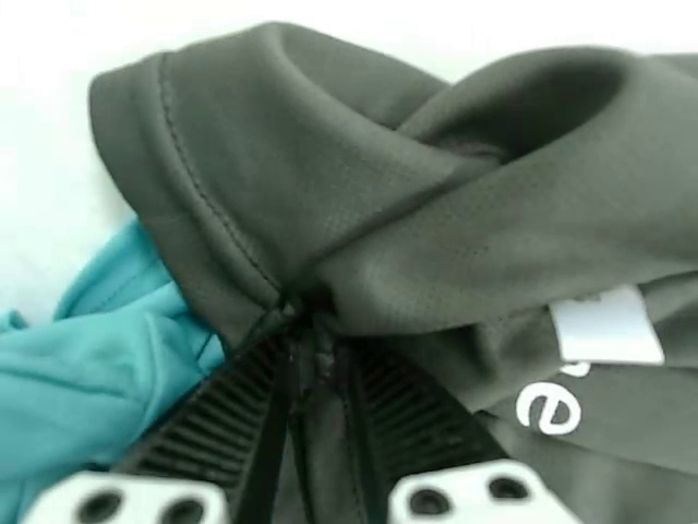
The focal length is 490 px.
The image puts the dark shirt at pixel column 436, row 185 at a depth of 10.7 cm.
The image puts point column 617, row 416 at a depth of 13.0 cm.
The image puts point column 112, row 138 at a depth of 12.9 cm.
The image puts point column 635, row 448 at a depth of 13.1 cm.
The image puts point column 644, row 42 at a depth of 12.9 cm.
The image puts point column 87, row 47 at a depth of 13.3 cm.
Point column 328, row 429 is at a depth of 12.8 cm.
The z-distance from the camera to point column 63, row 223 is 14.4 cm.
